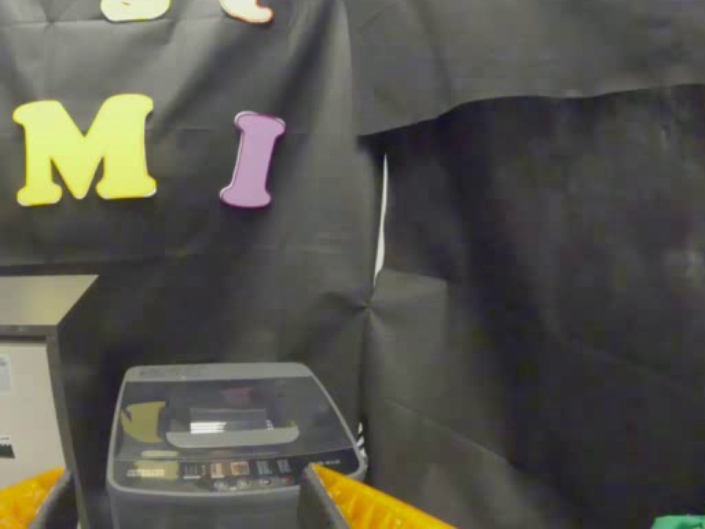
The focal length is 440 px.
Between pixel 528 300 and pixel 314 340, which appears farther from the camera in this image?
pixel 314 340

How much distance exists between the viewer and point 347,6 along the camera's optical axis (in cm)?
91.8

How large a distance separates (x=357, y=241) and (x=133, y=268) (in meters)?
0.490

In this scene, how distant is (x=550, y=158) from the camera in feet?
2.196

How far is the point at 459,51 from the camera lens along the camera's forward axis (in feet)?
2.367

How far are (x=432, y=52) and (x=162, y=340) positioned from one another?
906 mm

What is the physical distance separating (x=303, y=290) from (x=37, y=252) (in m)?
0.578

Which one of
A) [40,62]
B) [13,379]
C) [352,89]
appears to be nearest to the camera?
[13,379]

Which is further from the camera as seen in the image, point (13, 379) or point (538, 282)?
point (538, 282)

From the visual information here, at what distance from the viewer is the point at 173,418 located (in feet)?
1.890

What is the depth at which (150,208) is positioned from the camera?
2.669 ft

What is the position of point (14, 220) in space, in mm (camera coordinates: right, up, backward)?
(-656, 120, -690)

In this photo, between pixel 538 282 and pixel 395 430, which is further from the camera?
pixel 395 430

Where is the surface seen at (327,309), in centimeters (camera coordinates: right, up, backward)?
(-5.4, -11.5, -99.2)

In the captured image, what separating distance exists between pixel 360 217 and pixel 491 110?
0.408 metres

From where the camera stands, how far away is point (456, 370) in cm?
89.7

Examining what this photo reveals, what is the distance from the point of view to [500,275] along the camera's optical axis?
814mm

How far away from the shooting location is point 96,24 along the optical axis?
0.693 meters

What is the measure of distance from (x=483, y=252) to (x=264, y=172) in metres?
0.481

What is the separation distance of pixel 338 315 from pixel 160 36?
2.653 ft

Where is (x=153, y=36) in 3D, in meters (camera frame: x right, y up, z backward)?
(-0.364, 0.573, -0.754)

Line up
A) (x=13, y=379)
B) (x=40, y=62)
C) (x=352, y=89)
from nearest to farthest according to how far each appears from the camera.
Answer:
(x=13, y=379)
(x=40, y=62)
(x=352, y=89)

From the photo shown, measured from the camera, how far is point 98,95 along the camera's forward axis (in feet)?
2.385
